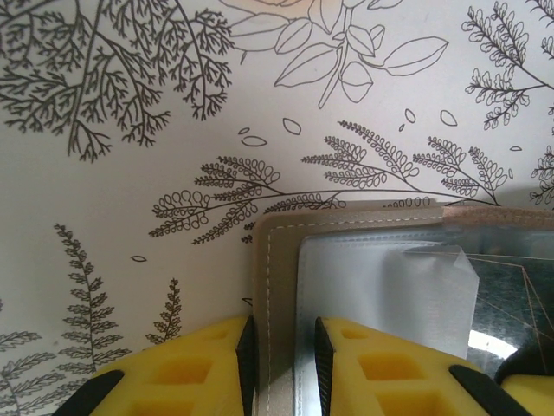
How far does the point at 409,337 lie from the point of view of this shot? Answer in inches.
It's roughly 4 in from the lens.
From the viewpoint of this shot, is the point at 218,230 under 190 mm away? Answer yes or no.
Yes.
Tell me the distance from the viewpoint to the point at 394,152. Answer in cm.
About 9 cm.
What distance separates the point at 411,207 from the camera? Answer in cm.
Roughly 10 cm.
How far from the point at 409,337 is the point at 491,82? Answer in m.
The distance is about 0.08 m.
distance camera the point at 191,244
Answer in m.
Somewhere near 0.08 m.
